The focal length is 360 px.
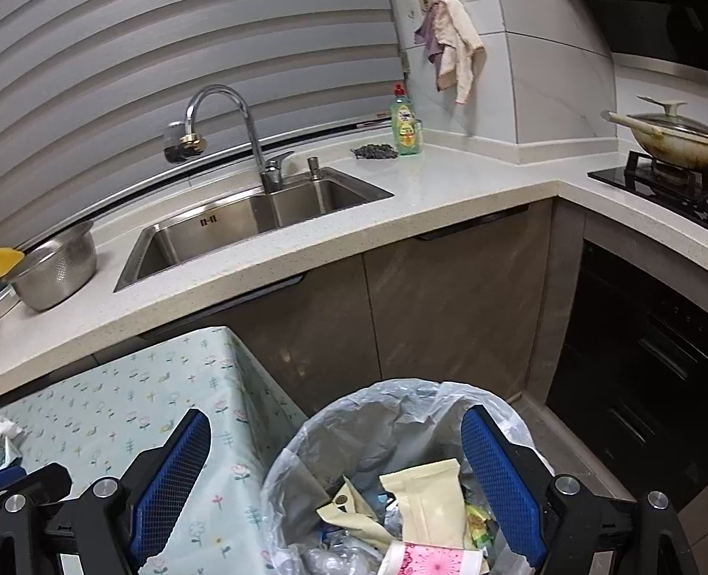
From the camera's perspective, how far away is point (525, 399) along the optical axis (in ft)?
3.572

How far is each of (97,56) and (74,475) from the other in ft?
3.511

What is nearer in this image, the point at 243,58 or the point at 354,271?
the point at 354,271

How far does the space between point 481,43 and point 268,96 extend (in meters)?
0.631

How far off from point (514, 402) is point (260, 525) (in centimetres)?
107.4

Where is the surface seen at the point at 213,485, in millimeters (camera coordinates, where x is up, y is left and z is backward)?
(-186, 133, -282)

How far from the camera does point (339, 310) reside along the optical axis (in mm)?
645

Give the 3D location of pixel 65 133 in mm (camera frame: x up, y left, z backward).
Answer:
(487, 842, -733)

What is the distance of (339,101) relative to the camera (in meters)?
1.059

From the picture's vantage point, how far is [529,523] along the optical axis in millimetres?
61

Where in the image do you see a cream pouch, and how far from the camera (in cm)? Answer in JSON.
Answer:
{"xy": [429, 499], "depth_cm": 31.6}

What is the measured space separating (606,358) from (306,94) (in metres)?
1.135

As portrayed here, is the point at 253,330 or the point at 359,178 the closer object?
the point at 253,330

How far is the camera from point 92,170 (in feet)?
2.712

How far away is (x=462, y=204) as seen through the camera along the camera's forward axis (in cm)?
63.1

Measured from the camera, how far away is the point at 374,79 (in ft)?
3.482

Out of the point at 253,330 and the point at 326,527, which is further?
the point at 253,330

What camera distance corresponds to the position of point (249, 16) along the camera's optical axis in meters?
0.813
